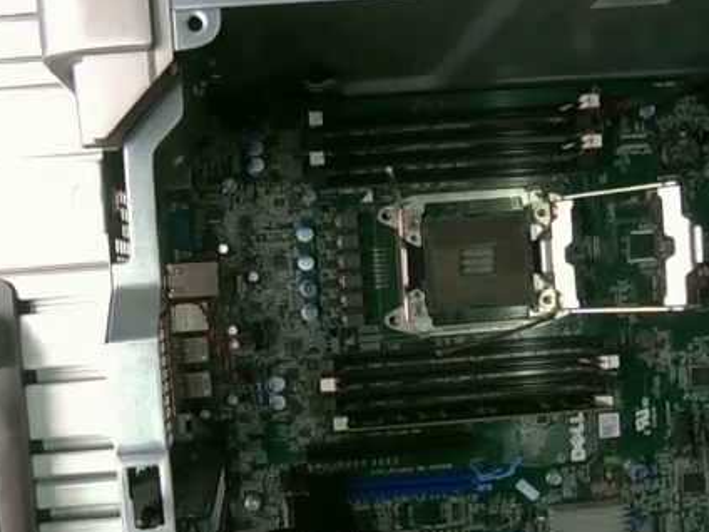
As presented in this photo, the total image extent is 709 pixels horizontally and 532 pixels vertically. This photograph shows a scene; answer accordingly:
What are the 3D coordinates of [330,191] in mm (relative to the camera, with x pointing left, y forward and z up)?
(14, 354, 39)

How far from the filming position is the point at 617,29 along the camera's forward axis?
0.298 m

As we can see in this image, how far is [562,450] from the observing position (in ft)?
1.209

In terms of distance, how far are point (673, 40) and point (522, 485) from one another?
0.763 feet

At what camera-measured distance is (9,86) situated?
351 mm

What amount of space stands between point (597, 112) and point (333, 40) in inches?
6.44

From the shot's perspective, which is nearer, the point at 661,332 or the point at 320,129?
the point at 320,129

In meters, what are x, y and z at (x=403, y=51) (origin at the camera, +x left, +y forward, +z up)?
(-0.021, 0.296, 0.094)

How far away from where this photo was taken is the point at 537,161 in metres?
0.368

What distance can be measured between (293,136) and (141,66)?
6.09 inches

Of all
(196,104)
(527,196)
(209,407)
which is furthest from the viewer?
(527,196)

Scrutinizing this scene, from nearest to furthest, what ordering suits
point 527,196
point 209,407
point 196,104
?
point 196,104 → point 209,407 → point 527,196

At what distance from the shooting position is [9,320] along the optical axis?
345 millimetres

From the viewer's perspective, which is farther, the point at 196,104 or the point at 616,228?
the point at 616,228

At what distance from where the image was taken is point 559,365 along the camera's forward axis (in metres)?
0.366

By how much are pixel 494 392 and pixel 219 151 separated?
0.641 ft

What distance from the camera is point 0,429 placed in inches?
13.50

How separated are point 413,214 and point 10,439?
254 millimetres

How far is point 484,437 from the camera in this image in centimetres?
36.3

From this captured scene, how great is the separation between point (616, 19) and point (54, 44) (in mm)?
218

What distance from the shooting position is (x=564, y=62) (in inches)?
13.37

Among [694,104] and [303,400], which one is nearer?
[303,400]

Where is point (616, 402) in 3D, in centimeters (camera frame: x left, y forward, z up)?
(-14.2, 37.3, -7.5)
